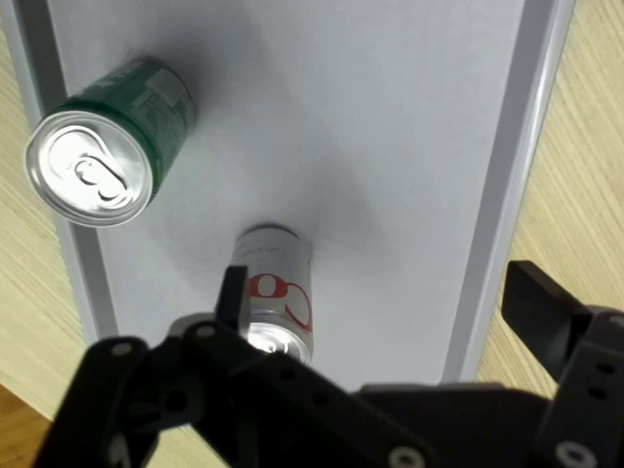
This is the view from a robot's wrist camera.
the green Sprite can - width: 5 centimeters.
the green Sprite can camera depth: 22 centimeters.
